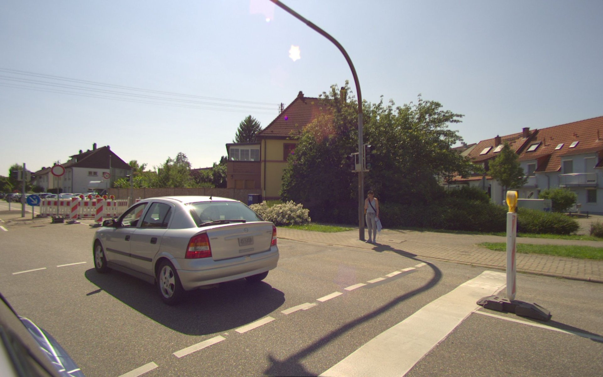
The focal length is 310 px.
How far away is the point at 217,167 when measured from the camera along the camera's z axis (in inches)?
2314

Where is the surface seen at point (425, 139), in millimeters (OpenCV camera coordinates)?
(6971, -2492, 16934)

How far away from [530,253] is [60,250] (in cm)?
1218

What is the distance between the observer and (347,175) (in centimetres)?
1981

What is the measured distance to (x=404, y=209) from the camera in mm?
15987

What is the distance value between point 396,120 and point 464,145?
4862 millimetres

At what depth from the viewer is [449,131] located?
64.3 ft

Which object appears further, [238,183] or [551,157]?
[551,157]

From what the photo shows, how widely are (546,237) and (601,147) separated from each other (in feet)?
82.9

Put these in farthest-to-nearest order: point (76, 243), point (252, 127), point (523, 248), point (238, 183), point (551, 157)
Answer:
point (252, 127)
point (551, 157)
point (238, 183)
point (76, 243)
point (523, 248)

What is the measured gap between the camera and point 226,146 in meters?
27.7

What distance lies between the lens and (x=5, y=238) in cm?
1057

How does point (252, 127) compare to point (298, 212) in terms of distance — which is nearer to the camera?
point (298, 212)

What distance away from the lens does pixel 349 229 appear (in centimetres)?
1350

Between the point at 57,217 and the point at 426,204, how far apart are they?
21.0m

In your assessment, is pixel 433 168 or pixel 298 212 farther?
pixel 433 168

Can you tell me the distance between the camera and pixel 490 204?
51.5 feet

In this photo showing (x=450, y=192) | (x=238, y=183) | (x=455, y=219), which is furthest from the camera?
(x=238, y=183)

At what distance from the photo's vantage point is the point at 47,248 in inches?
339

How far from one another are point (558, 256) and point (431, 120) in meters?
12.6

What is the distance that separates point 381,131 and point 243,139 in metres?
42.8

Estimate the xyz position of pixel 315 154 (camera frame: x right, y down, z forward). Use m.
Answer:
(1.16, -1.95, 19.08)

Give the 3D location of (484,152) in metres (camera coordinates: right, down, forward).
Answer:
(26.59, -4.78, 44.38)
